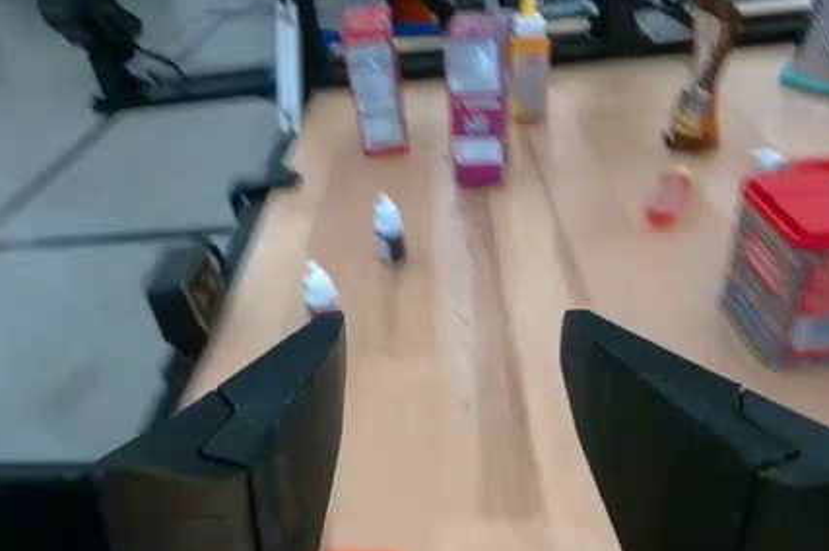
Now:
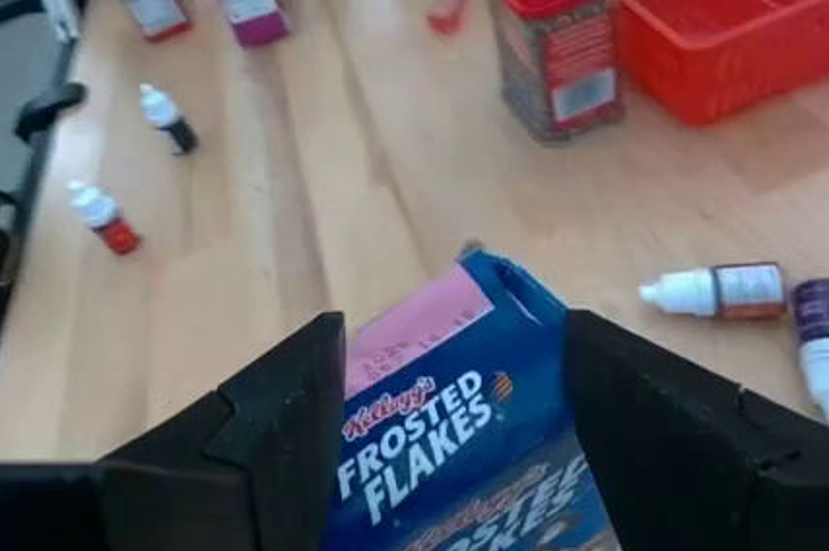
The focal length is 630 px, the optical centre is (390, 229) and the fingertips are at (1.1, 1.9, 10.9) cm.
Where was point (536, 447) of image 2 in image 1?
out of view
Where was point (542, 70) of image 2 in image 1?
[795, 297]
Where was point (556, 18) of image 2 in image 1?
[828, 255]
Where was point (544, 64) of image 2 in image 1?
[800, 292]
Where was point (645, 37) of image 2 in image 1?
out of view
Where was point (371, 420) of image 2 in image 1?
out of view
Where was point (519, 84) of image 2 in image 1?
[750, 299]
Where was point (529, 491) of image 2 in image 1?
out of view
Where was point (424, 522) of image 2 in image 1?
out of view
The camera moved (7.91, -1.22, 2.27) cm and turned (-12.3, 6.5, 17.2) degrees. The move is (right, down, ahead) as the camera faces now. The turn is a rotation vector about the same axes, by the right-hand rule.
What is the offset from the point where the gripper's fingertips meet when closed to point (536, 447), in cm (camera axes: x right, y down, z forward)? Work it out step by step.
Match in image 1: out of view, so can't triangulate
Estimated depth ≈ 9.9 cm
Right of the camera = (x - centre x) * depth / focal length = (536 - 390) * 9.9 / 630 = 2.3 cm
Down from the camera = (y - centre y) * depth / focal length = (447 - 229) * 9.9 / 630 = 3.4 cm
From the fingertips = (right, down, depth) - fingertips = (2.3, 3.4, 9.9) - (1.1, 1.9, 10.9) = (1.2, 1.5, -1.0) cm
Would closing now pinch that exact spot? maybe
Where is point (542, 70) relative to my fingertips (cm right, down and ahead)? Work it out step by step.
Match in image 1: (795, 297)
Lens distortion: small
Without the rotation = (795, 297) rotated by (12.3, -6.5, -17.2) degrees = (690, 56)
Disparity in x = 690 - 542 = 148 px
Pixels from centre = 690 - 390 = 300 px
Depth = (focal length * move right - pixels from centre * move ahead) / disparity = (630 * 7.91 - 300 * 2.27) / 148 = (4983.3 - 681) / 148 = 4302.3 / 148 = 29.1 cm
Right of the camera = (x - centre x) * depth / focal length = (542 - 390) * 29.1 / 630 = 7.0 cm
Down from the camera = (y - centre y) * depth / focal length = (70 - 229) * 29.1 / 630 = -7.3 cm
From the fingertips = (right, down, depth) - fingertips = (7.0, -7.3, 29.1) - (1.1, 1.9, 10.9) = (5.9, -9.2, 18.2) cm
Would closing now pinch that exact spot? no
